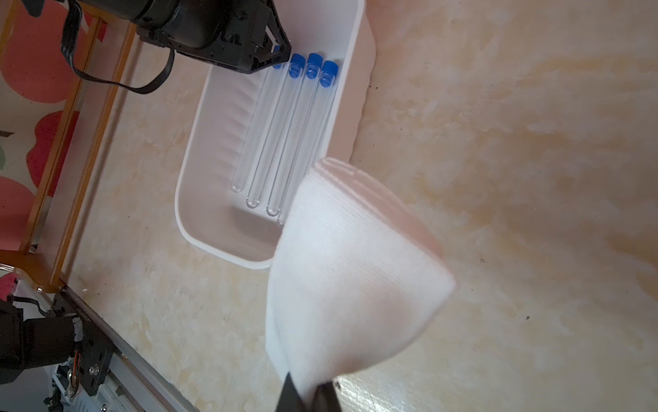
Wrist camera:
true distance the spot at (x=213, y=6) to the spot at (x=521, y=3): 9 inches
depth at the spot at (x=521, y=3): 10 inches
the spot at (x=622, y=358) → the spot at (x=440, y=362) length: 4 inches
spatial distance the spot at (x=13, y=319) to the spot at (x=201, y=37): 17 inches
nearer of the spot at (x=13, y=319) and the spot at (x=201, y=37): The spot at (x=201, y=37)
